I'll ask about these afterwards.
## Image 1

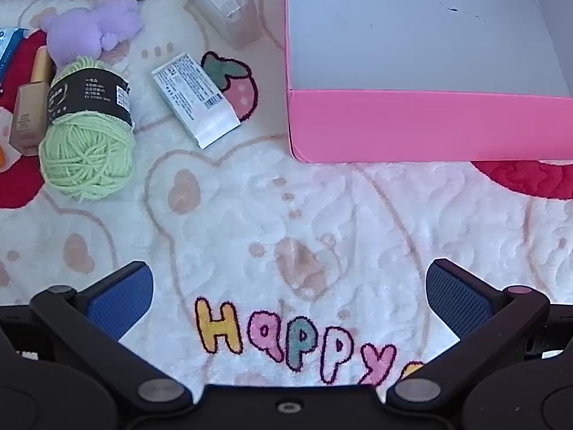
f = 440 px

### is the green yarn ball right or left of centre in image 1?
Left

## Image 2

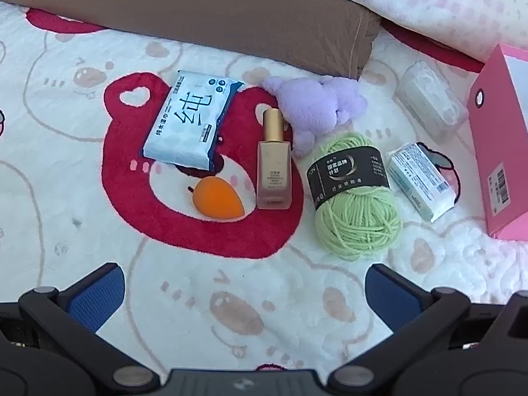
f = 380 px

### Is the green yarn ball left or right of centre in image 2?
Right

